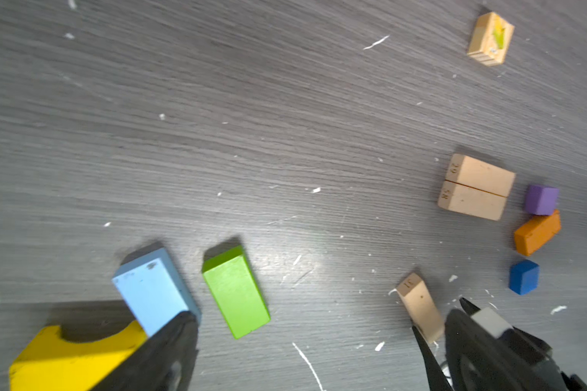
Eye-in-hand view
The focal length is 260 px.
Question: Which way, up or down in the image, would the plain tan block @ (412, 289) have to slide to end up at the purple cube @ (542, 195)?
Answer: up

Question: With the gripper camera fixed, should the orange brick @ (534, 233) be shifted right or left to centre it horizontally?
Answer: left

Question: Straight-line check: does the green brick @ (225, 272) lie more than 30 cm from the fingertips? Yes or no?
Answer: no

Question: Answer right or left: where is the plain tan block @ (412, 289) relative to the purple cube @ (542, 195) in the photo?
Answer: left

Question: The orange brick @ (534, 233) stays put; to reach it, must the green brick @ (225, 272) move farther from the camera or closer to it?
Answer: farther

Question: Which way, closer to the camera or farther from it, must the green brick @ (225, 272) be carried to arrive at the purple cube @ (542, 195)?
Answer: farther

